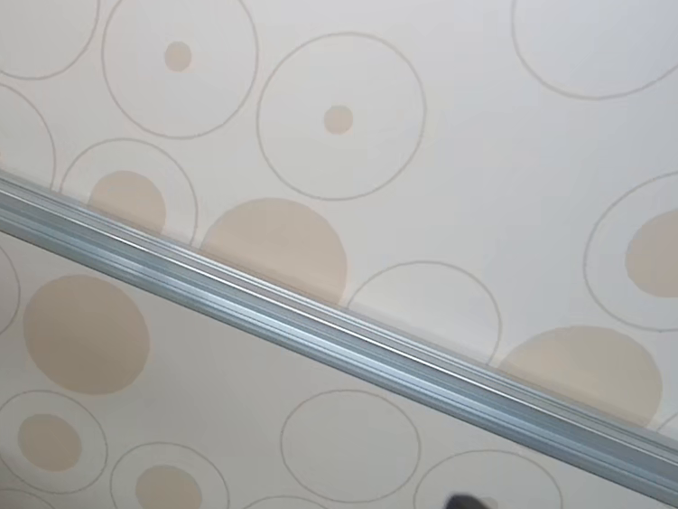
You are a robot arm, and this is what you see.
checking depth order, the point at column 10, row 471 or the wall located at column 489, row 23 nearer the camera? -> The wall located at column 489, row 23.
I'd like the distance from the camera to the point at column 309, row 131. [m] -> Approximately 0.415 m.
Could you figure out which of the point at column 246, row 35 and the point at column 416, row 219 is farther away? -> The point at column 416, row 219.
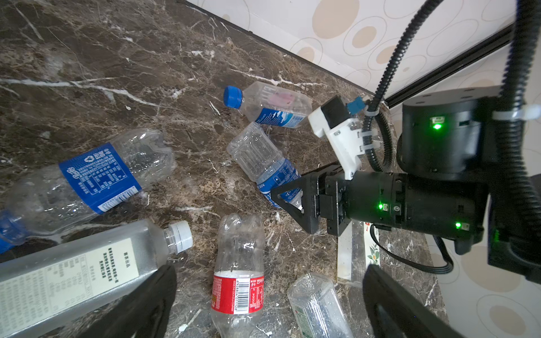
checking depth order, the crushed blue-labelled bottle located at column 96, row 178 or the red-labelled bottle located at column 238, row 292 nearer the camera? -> The crushed blue-labelled bottle.
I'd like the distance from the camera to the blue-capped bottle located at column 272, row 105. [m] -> Approximately 0.313 m.
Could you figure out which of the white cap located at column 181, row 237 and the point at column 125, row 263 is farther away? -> The white cap located at column 181, row 237.
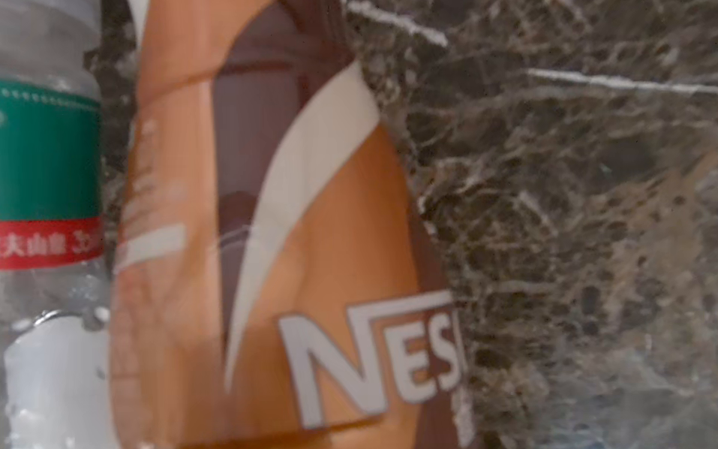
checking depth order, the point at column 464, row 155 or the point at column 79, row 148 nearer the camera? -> The point at column 79, row 148.
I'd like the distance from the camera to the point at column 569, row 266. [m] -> Approximately 0.107 m.
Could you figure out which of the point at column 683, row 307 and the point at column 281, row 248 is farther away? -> The point at column 683, row 307.
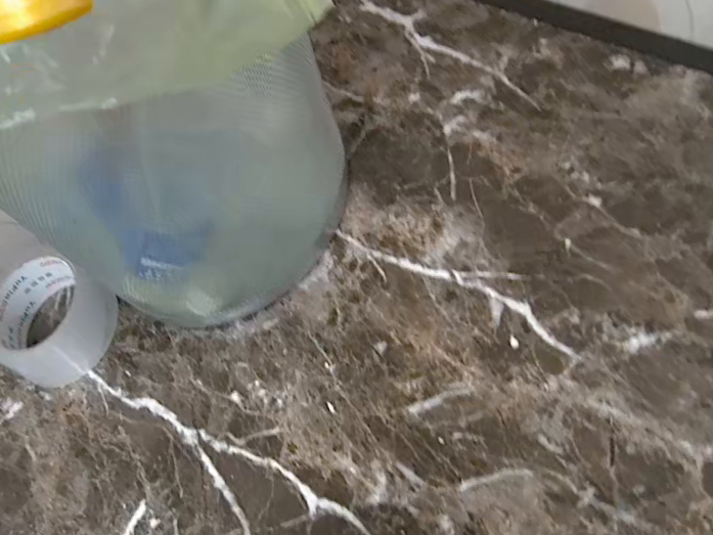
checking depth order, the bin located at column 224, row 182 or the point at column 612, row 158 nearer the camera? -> The bin located at column 224, row 182.
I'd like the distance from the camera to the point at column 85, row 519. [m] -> Approximately 0.452 m.
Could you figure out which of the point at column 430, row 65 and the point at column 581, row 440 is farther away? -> The point at column 430, row 65.
